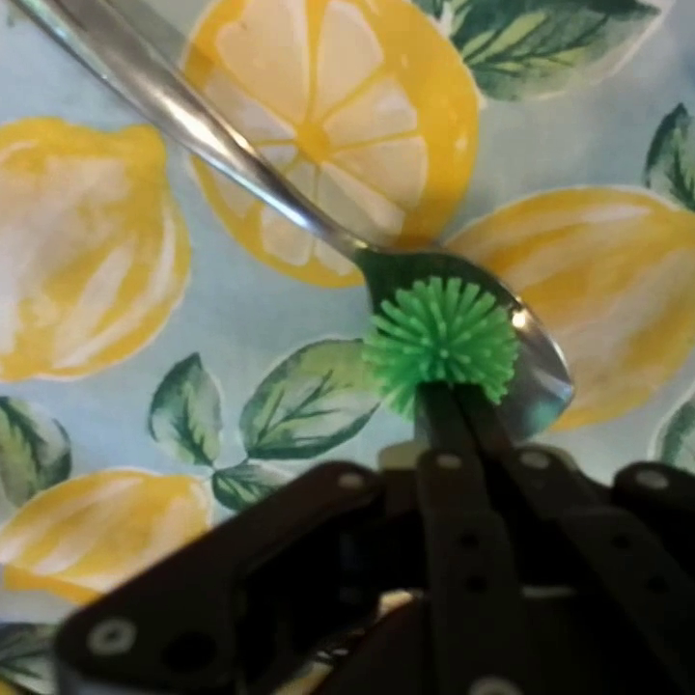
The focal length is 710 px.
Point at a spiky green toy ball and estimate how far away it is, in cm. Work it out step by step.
Position in the image: (442, 339)
Edges: (364, 356), (513, 331)
Size in the image = √((513 − 364)² + (356 − 331)²) = 151 px
Physical size ≈ 3.7 cm
Depth = focal length × physical size ÷ size in the image = 710 × 3.7 ÷ 151 = 17.4 cm
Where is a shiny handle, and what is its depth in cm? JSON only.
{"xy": [95, 40], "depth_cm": 17.0}
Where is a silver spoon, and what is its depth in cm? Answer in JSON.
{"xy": [537, 397], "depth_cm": 18.3}
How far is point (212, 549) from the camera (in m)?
0.102
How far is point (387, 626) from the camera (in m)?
0.091
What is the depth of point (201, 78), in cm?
17.6
